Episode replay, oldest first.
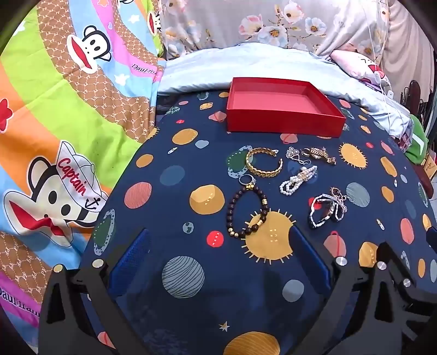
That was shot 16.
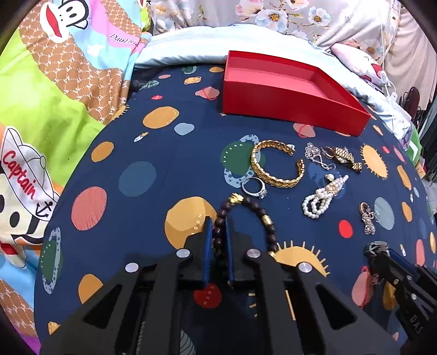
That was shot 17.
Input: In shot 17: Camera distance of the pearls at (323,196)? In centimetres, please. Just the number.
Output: 13.5
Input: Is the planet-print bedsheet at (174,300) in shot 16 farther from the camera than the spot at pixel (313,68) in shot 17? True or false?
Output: false
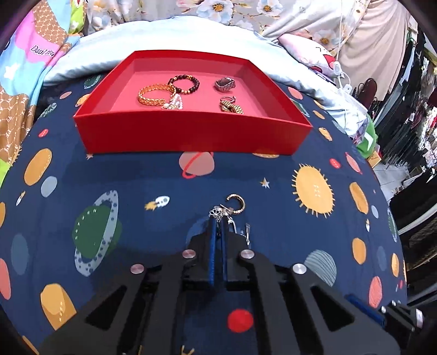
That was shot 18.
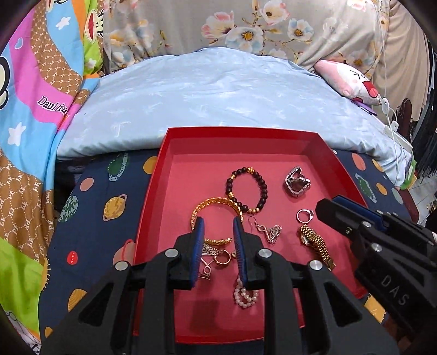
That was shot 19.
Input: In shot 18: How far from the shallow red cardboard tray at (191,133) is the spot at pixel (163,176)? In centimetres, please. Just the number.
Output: 4.6
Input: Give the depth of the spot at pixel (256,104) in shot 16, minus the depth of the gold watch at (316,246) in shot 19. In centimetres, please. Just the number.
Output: 24.2
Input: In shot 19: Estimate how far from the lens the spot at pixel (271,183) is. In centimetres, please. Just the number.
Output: 22.5
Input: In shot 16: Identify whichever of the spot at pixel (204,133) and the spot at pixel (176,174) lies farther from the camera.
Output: spot at pixel (204,133)
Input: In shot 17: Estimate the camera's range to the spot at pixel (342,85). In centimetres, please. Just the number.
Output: 34.6
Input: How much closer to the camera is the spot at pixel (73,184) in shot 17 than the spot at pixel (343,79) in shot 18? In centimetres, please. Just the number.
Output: 67.6
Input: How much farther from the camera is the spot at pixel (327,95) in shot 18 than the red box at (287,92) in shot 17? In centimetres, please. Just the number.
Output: 23.0
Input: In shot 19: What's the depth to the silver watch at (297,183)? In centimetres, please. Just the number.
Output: 20.6
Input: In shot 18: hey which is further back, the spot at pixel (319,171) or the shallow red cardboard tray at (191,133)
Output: spot at pixel (319,171)
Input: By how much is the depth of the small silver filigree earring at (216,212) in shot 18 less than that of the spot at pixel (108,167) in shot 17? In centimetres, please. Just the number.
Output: 2.2
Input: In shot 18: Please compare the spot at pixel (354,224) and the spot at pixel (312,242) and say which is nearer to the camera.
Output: spot at pixel (312,242)
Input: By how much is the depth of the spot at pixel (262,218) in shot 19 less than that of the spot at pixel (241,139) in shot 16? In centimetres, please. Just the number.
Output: 11.3
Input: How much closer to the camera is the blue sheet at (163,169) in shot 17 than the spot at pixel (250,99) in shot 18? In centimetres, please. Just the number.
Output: 11.0
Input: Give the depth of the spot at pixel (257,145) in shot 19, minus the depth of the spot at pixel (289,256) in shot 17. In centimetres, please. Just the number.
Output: 14.0
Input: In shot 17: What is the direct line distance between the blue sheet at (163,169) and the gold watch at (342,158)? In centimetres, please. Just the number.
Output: 21.1
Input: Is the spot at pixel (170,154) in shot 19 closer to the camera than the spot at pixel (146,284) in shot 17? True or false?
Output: false
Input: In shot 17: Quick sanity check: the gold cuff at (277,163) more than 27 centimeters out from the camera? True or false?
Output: false
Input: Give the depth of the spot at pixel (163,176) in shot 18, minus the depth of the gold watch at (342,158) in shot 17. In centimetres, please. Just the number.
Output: -2.4
